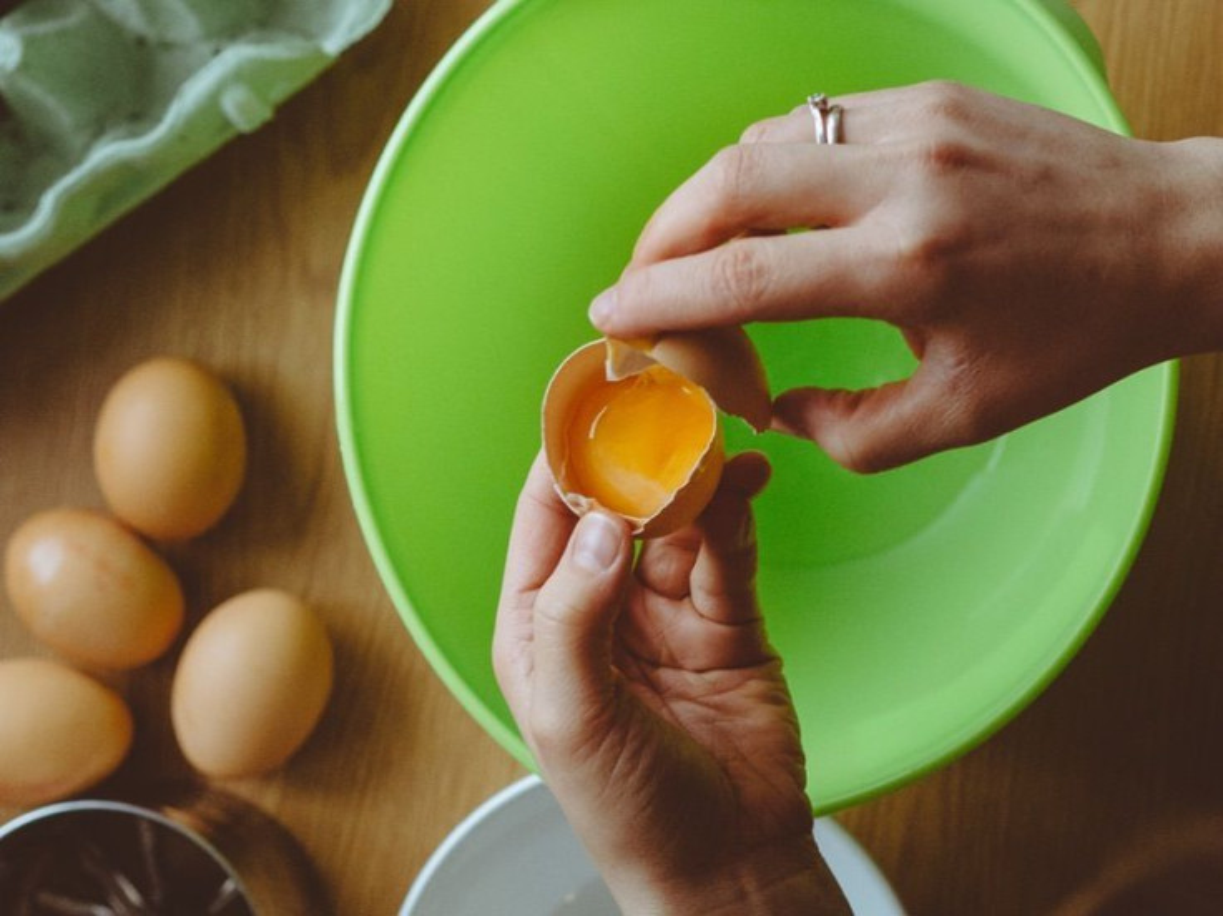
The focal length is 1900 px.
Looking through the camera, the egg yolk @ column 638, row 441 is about 45.8 centimetres away.
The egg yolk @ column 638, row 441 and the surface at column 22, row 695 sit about 18.4 centimetres from each other.
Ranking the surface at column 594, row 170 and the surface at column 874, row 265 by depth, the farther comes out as the surface at column 594, row 170.
